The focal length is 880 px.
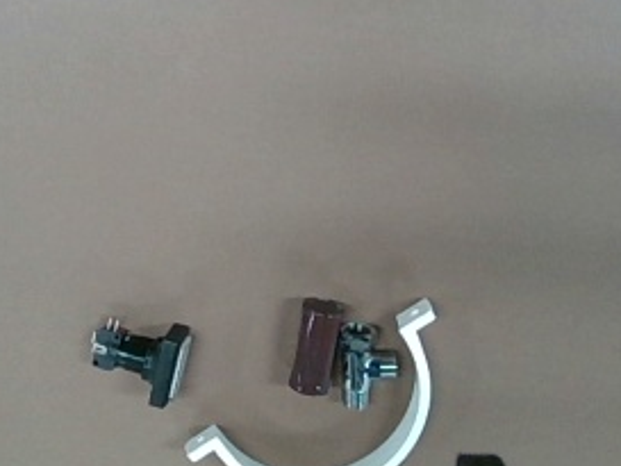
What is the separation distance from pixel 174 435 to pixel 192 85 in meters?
0.253

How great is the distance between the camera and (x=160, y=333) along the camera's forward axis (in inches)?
24.40

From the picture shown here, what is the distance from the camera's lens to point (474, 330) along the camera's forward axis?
2.087 ft

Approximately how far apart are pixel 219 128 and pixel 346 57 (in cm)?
9.6

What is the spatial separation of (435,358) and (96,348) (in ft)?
0.779

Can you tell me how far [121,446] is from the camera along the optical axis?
2.102 ft

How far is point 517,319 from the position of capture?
0.636m

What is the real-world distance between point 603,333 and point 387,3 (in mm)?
280

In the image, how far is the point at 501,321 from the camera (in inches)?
25.04

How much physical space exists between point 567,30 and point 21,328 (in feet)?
1.386

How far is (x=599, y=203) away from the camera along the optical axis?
618 mm

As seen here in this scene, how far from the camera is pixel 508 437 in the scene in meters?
0.661

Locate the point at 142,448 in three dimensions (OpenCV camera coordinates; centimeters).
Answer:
(-12.3, 15.5, 64.2)

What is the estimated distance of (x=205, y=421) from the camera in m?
0.640

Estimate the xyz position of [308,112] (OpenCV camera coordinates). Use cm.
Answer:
(-0.2, -8.1, 58.5)

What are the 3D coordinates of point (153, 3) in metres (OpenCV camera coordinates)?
(-0.102, -0.149, 0.557)

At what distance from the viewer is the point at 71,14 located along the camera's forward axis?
1.821ft
